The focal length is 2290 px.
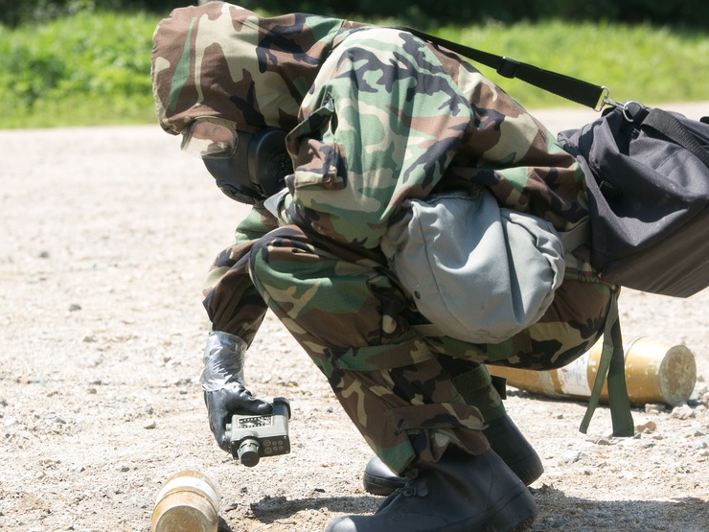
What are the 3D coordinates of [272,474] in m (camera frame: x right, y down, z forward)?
(-0.24, 0.62, 6.76)

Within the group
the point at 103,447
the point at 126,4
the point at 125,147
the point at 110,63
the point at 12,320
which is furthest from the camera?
the point at 126,4

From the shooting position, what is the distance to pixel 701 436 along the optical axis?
732 centimetres

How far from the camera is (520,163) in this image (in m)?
5.45

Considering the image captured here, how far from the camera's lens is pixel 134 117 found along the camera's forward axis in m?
26.6

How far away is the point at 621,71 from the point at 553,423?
26.4 metres

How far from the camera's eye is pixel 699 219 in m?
5.23

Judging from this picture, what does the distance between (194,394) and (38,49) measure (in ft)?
72.5

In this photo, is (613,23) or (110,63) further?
(613,23)

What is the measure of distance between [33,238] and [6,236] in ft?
0.78

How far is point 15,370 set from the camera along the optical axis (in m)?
8.78

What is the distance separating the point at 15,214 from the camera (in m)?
15.6

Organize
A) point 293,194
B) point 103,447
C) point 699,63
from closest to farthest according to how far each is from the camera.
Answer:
point 293,194, point 103,447, point 699,63

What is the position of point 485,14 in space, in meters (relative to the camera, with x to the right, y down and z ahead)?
(2.95, -5.66, 51.78)

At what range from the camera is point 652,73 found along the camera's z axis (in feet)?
112

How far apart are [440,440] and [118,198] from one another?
11597 millimetres

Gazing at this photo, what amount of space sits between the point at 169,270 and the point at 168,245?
1.29 meters

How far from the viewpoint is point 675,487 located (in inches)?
256

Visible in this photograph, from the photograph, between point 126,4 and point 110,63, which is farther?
point 126,4

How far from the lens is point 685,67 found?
35377 mm

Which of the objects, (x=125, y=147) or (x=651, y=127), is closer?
(x=651, y=127)

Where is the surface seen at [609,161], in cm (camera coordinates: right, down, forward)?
(61, -25, 553)

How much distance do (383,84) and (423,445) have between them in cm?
88
